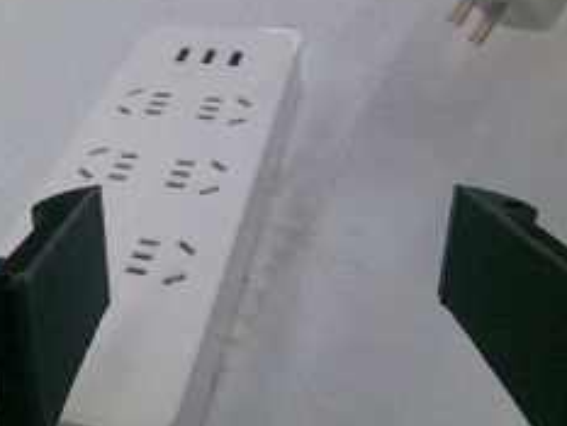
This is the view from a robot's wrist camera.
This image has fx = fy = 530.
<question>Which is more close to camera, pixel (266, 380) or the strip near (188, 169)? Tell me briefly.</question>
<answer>Pixel (266, 380) is nearer.</answer>
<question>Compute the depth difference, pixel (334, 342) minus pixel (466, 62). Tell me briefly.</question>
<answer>Roughly -11.4 centimeters.</answer>
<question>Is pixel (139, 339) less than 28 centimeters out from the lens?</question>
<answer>yes</answer>
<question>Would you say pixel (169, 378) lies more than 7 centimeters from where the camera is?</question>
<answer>yes</answer>
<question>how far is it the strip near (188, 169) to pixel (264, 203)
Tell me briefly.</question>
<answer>Straight line: 3.7 centimeters.</answer>
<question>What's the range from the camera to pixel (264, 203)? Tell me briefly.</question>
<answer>Maybe 23.0 centimeters.</answer>
